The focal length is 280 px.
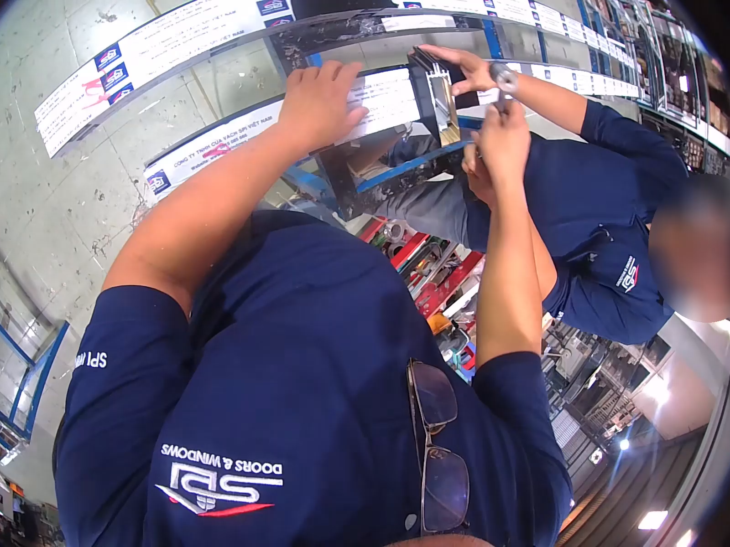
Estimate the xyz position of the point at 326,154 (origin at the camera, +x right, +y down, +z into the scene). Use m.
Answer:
(-0.068, -0.220, 0.480)

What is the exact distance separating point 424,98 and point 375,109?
9.6 centimetres

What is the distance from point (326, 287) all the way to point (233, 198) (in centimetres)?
12.7

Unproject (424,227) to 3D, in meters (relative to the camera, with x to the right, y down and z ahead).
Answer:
(0.206, -0.157, 0.938)

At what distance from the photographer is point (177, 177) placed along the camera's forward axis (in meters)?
0.32

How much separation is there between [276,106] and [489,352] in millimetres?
455

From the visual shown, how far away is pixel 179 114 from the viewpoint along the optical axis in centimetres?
83.5

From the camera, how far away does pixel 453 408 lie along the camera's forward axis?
0.17m

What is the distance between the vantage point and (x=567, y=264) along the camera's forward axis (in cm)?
49.5

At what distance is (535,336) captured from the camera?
0.33m

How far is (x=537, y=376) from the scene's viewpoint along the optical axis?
0.926 ft

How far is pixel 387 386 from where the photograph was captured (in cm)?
19.8

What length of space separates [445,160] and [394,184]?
0.514ft

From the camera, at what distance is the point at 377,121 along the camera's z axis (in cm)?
42.1

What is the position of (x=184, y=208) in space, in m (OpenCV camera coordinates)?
(-0.161, -0.060, 0.210)

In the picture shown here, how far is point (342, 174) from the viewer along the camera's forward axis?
50.2 centimetres

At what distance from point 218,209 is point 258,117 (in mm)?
196
